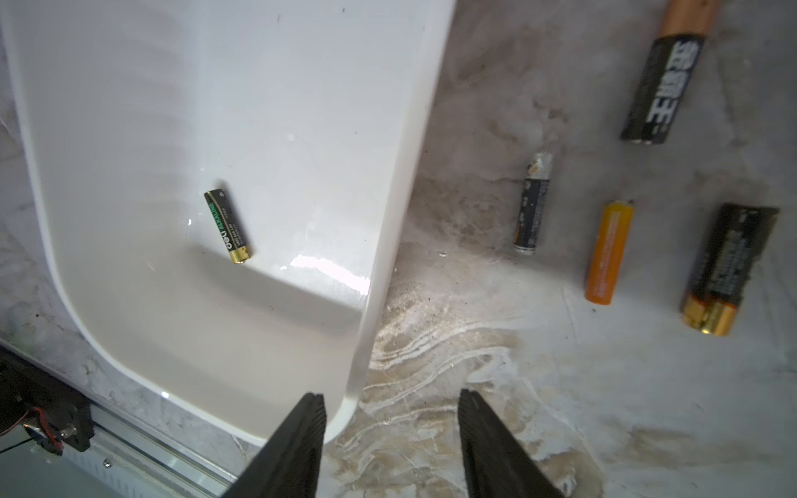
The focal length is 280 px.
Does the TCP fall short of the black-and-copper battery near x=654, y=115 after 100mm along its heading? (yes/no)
no
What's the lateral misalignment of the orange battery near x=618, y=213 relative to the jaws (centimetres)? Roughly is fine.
9cm right
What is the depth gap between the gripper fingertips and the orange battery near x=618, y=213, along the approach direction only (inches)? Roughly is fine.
2in
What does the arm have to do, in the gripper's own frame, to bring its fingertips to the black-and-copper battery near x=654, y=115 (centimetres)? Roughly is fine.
9cm right; 8cm up; 5cm forward
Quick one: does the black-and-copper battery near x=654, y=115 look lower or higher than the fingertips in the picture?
higher
